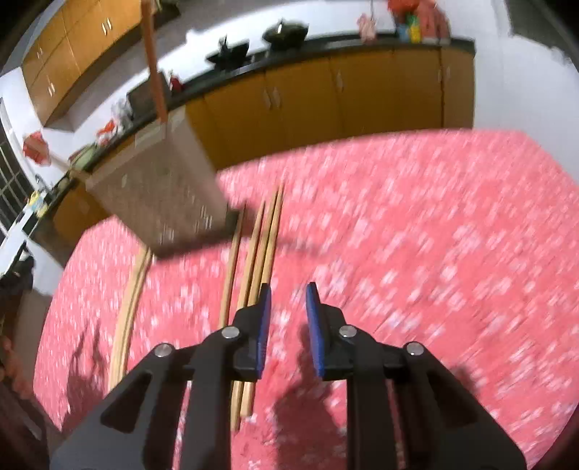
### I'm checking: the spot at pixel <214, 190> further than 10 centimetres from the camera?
yes

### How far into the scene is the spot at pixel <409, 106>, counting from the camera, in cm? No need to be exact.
112 centimetres from the camera.

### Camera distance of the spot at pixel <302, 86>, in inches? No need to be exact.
The spot at pixel <302, 86> sits about 41 inches away.

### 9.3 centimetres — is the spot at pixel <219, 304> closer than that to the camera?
no

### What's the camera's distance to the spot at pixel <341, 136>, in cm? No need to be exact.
The depth is 130 centimetres.

